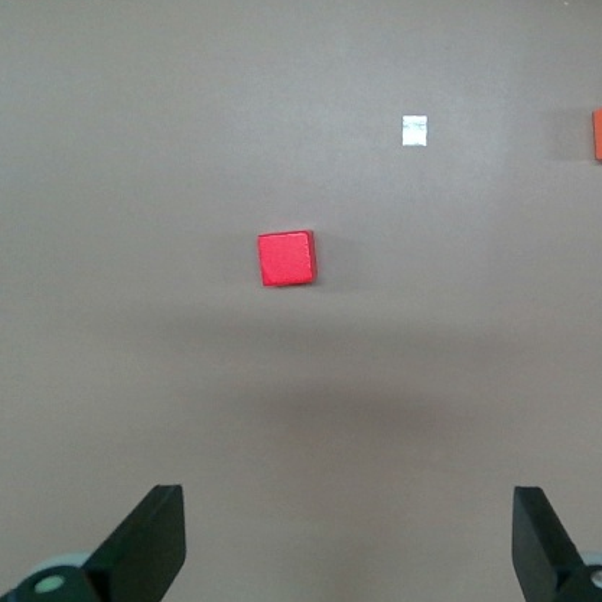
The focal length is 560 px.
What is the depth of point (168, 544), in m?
0.140
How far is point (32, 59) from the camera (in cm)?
55.0
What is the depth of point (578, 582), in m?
0.106
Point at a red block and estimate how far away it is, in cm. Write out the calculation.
Position in the image: (286, 253)
Edges: (261, 261), (315, 256)
Apparent size = √((315 − 261)² + (261 − 256)²) = 54 px
True size ≈ 5.2 cm
Depth = focal length × true size ÷ apparent size = 560 × 5.2 ÷ 54 = 53.9 cm
